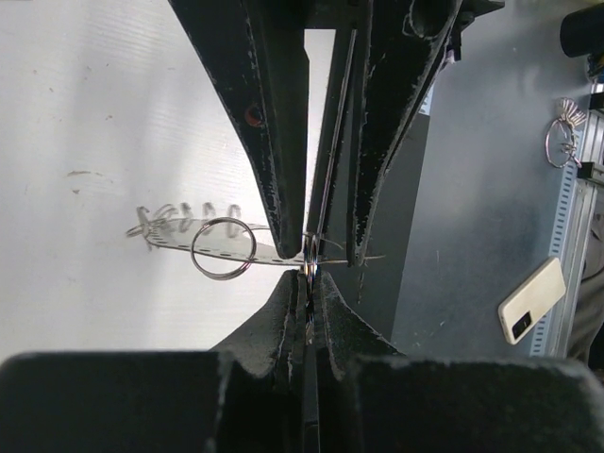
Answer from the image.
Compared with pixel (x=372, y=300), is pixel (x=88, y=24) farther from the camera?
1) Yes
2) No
2
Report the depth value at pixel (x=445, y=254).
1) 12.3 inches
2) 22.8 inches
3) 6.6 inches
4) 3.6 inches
2
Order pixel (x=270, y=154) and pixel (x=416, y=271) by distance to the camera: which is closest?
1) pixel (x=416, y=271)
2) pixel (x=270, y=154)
2
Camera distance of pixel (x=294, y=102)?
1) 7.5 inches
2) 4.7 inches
2
